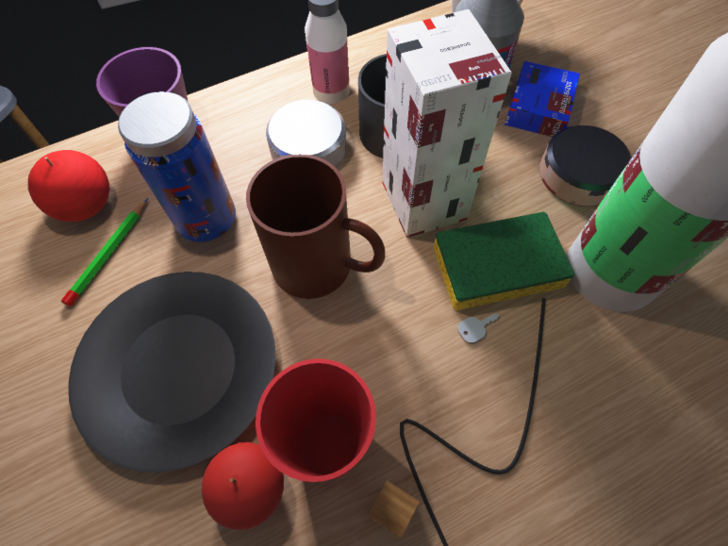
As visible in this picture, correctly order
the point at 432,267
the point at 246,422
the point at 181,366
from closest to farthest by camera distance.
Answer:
the point at 246,422, the point at 181,366, the point at 432,267

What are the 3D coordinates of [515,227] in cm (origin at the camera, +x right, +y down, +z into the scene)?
(14.4, -4.3, 48.9)

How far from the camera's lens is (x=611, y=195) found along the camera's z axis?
0.408m

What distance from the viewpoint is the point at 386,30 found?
65.9 cm

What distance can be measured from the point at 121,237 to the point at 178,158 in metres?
0.153

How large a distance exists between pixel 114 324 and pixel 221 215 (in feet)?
0.455

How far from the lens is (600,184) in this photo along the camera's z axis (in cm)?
50.1

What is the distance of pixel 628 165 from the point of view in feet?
1.266

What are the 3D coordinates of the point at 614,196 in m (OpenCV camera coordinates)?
(0.195, -0.060, 0.402)

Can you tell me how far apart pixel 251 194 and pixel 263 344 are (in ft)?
0.436

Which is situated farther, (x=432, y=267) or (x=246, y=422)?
(x=432, y=267)

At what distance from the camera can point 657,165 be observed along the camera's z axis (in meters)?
0.342

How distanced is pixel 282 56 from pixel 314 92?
142.3 cm

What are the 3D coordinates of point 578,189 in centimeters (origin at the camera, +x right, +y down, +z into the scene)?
(21.1, -8.3, 50.7)

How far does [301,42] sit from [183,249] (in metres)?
1.626

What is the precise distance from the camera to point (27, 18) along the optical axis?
1992 mm

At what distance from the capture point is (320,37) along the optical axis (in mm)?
524

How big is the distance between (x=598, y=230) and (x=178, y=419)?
0.387 meters

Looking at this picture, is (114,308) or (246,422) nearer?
(246,422)

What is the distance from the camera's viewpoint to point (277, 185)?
0.442 meters

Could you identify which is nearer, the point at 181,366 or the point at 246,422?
the point at 246,422

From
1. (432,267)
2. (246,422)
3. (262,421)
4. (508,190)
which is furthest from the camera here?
(508,190)

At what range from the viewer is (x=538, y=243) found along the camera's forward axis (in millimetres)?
481
